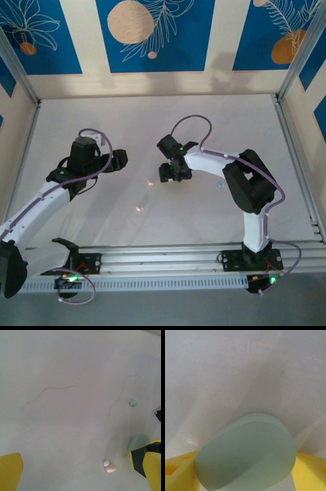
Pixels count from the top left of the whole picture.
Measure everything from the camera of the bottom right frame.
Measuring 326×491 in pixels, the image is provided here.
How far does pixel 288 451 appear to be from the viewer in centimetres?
7.4

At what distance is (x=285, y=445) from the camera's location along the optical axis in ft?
0.240

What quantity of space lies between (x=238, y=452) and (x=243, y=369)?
0.050 meters

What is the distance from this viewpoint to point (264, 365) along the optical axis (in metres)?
0.081

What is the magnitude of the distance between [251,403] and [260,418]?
1.6 centimetres

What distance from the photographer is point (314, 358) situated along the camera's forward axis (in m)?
0.076

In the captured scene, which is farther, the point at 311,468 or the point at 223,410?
the point at 223,410

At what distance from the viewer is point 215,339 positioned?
80 millimetres

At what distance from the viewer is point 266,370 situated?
8.1 centimetres

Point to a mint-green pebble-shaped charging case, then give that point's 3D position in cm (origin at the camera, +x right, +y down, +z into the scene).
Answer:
(247, 452), at (0.1, 2.4, 7.4)

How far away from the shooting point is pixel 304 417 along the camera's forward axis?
0.085 metres

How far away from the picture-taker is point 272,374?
0.081 meters

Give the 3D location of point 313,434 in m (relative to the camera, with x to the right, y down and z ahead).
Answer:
(0.045, 0.016, 0.087)

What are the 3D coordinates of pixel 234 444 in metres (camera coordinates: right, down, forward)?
(-0.006, 0.019, 0.074)

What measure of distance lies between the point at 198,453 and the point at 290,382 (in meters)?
0.070

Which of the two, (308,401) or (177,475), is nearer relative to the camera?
(177,475)

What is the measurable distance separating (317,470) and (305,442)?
2.6 centimetres
